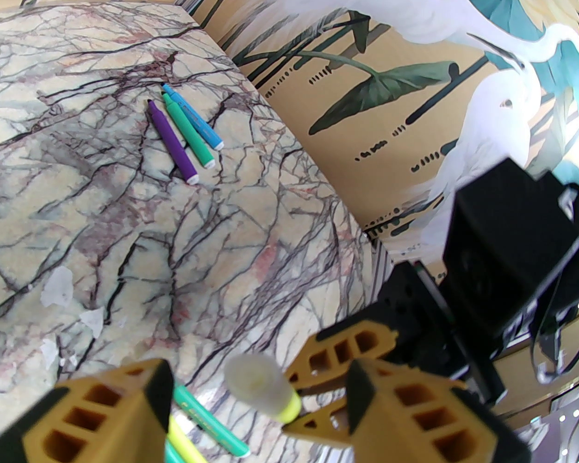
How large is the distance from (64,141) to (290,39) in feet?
1.658

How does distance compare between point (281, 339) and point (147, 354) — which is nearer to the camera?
point (147, 354)

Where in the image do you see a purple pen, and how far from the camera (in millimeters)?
[172,139], 315 millimeters

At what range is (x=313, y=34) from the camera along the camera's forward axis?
53.1 centimetres

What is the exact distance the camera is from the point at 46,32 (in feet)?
0.722

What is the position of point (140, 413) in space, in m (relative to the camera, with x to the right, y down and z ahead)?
(-0.035, 0.046, 0.059)

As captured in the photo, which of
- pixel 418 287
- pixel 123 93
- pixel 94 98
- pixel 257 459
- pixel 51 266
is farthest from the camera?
pixel 123 93

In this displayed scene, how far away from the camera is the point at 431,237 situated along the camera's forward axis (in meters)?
0.675

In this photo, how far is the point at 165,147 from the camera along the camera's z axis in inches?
12.57

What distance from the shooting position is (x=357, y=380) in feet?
0.271

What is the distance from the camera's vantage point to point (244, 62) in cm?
60.0

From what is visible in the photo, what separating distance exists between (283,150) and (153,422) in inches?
20.00

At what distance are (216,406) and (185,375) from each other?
0.042 meters

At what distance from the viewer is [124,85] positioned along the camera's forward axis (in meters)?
0.302

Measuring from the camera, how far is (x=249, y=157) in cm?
43.8

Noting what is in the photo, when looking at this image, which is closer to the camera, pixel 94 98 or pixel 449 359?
pixel 449 359

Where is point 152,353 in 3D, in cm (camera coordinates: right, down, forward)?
(-10.7, 9.9, 21.6)

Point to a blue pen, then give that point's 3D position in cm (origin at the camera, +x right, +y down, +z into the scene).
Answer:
(193, 117), at (-11.9, -14.3, 35.7)

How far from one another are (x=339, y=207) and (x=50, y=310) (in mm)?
532
